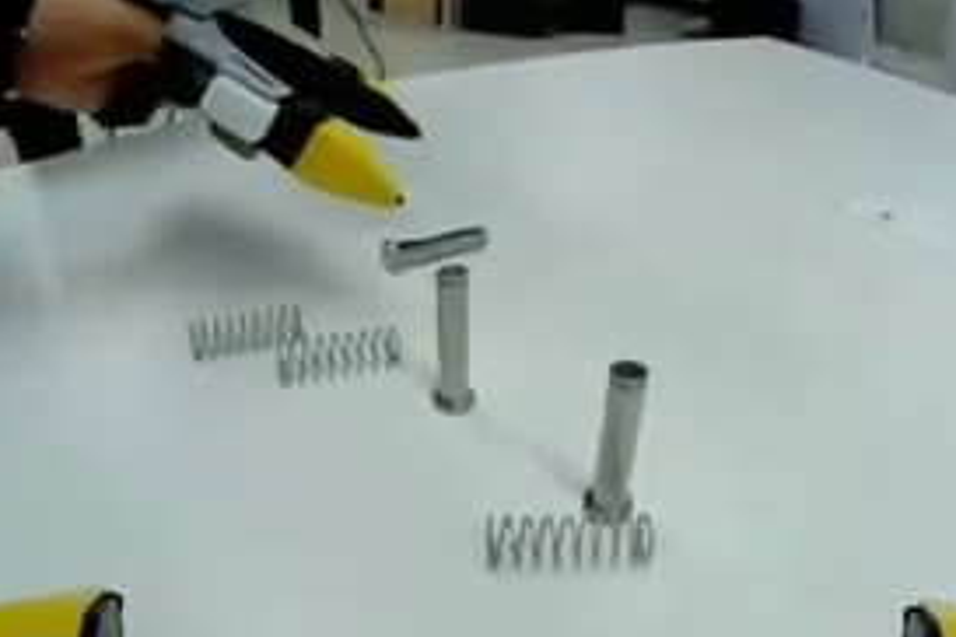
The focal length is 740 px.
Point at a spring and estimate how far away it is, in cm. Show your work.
Location: (355, 348)
Edges: (279, 362), (401, 344)
Apparent size = √((401 − 279)² + (362 − 344)²) = 123 px
Actual size ≈ 5.4 cm
Depth = focal length × actual size ÷ apparent size = 740 × 5.4 ÷ 123 = 32.5 cm
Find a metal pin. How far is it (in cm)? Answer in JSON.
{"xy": [628, 379], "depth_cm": 21.3}
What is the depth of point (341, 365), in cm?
31.2
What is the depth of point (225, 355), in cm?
31.4
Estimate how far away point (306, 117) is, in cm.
28.4
